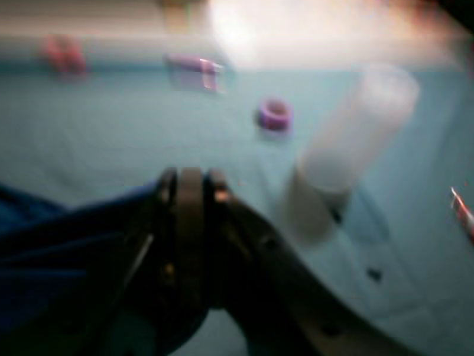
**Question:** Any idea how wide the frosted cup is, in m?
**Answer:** 0.068 meters

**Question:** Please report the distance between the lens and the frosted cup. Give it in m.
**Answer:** 0.323 meters, roughly.

